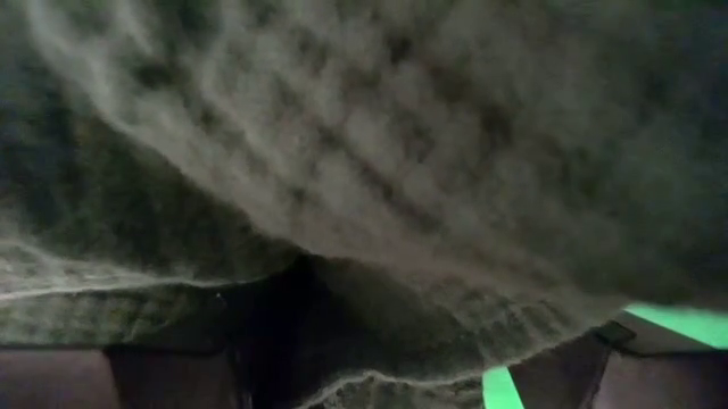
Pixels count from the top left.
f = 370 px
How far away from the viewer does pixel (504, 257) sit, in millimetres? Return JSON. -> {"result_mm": 62}
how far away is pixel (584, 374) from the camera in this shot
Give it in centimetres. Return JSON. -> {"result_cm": 6.7}
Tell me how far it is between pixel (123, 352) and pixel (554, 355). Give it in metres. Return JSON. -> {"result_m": 0.075}
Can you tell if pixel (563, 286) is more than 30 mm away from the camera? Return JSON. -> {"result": true}
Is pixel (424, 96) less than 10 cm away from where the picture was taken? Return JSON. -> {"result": true}
